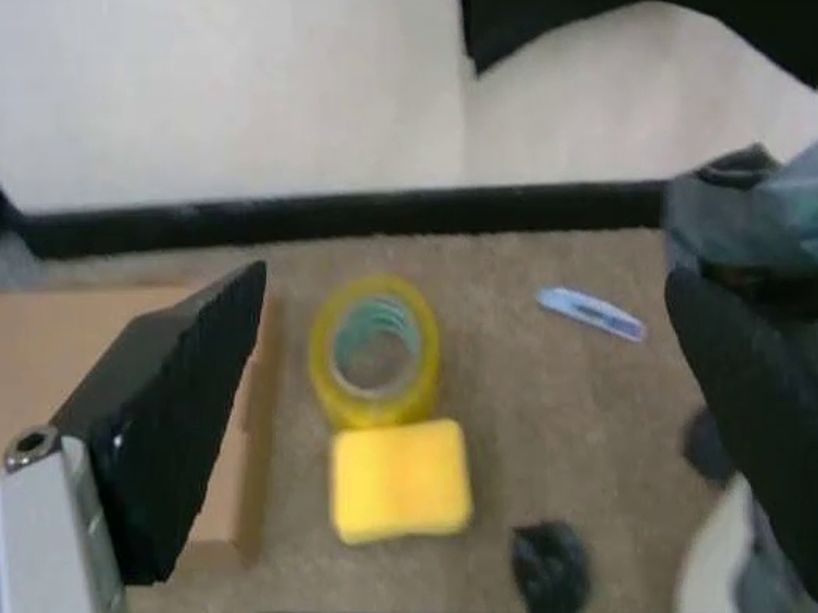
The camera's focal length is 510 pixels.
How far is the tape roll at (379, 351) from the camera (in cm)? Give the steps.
True size ≈ 12.0 cm
Edges: (309, 351), (439, 351)
Apparent size = 439 - 309 = 130 px
Depth = focal length * true size / apparent size = 510 * 12.0 / 130 = 47.1 cm
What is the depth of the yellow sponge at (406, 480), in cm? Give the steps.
True size ≈ 11.4 cm
Edges: (332, 489), (468, 474)
Apparent size = sqrt((468 - 332)^2 + (489 - 474)^2) = 137 px
Depth = focal length * true size / apparent size = 510 * 11.4 / 137 = 42.4 cm
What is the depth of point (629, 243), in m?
0.573
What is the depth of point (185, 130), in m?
0.490
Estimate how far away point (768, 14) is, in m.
0.359
